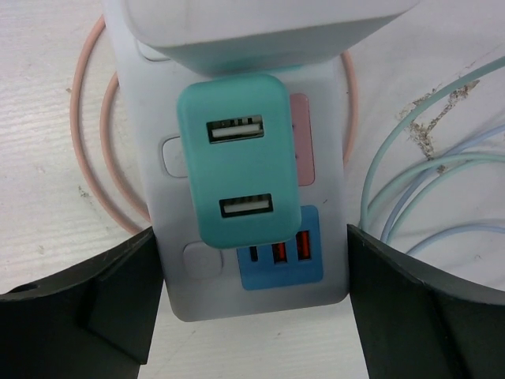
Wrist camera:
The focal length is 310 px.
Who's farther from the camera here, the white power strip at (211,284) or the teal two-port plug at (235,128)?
The white power strip
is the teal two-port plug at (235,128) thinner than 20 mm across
No
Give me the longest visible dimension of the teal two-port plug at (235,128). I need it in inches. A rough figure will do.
Approx. 2 in
